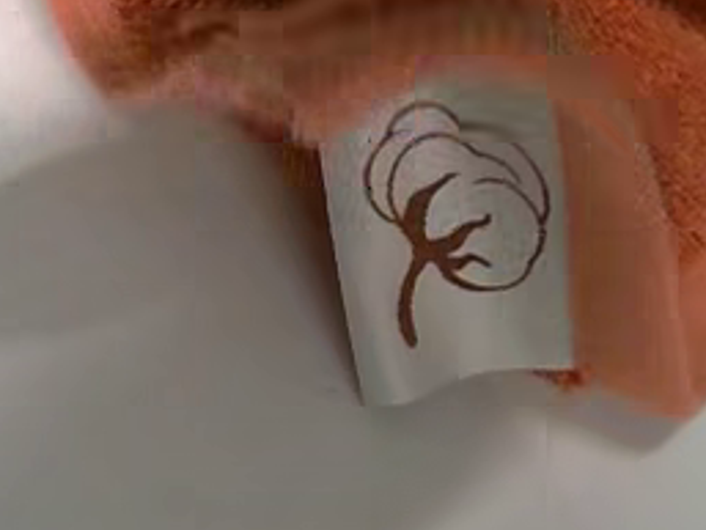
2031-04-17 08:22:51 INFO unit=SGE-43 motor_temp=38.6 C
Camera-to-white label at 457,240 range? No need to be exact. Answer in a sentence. The white label at 457,240 sits 17 cm from the camera.
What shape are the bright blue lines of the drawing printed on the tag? The drawing is printed in brown, not blue, and it shows a rounded cotton boll on a stem.
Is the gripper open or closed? Can't tell, no gripper visible
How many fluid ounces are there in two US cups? Two US cups hold 16 US fluid ounces.
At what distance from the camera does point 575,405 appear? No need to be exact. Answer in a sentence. Point 575,405 has a depth from the camera of 18 cm.
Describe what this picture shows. A white tag printed with a brown cotton boll sticks out from a fuzzy orange fabric lying on a pale surface.
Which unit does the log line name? The log line names unit SGE-43.
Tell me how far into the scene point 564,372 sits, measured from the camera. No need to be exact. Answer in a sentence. In camera coordinates, point 564,372 has a depth of 18 cm.
